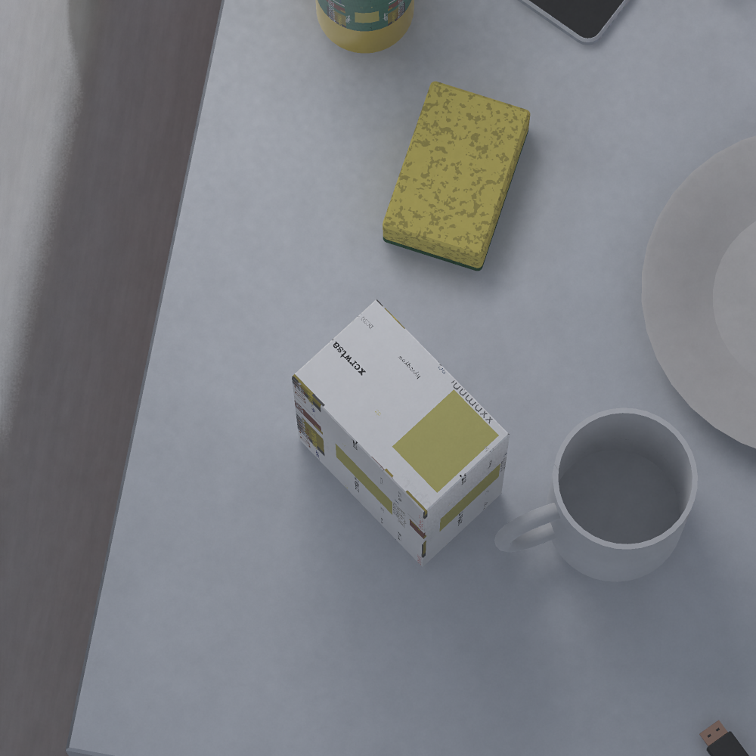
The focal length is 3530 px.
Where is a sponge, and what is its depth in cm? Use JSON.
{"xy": [456, 175], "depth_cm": 209.7}
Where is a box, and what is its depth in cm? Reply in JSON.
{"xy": [400, 432], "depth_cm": 193.4}
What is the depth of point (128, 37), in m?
2.328
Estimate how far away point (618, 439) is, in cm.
205.9
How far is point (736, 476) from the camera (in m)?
2.086
